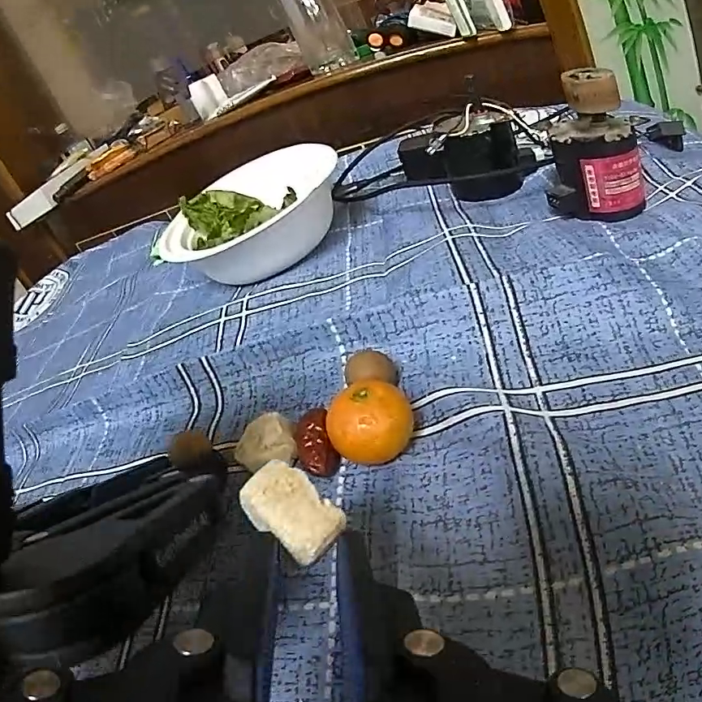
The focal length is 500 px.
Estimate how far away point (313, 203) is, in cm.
29.5
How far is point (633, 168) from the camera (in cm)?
20.3
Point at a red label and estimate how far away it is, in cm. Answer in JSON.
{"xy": [613, 183], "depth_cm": 21.1}
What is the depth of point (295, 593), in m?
0.159
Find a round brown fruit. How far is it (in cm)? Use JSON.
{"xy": [369, 362], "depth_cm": 19.6}
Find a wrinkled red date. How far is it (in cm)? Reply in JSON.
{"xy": [319, 457], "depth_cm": 18.6}
